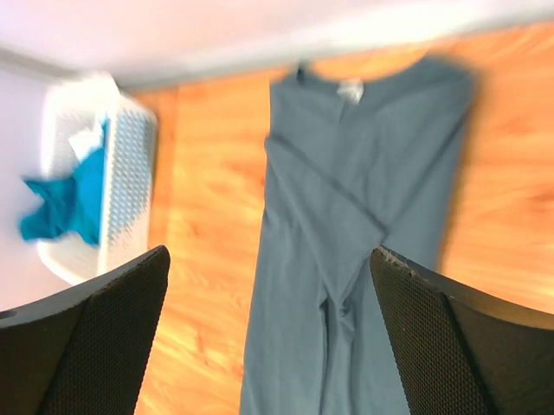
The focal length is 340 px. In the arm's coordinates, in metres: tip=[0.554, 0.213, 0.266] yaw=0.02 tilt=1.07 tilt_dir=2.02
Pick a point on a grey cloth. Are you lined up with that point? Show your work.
Grey cloth: pixel (360, 172)
Where the gripper would land if lowered straight down: (412, 237)
Error right in the image ≈ -0.054 m
Error up in the image ≈ 0.070 m
Image right, in the arm's axes = (cos(yaw), sin(yaw)) = (cos(0.02), sin(0.02)) = (1.000, 0.020)
Image up, in the arm's axes = (-sin(yaw), cos(yaw)) = (-0.020, 1.000)
Move = error right × image right + error up × image up = -0.054 × (1.000, 0.020) + 0.070 × (-0.020, 1.000) = (-0.055, 0.069) m
Goal = tip + move = (0.554, 0.213) + (-0.055, 0.069) = (0.499, 0.282) m
Length of the move = √((-0.055)² + 0.069²) = 0.088 m
Lined up (within 0.02 m)? 0.088 ≥ 0.02, so no
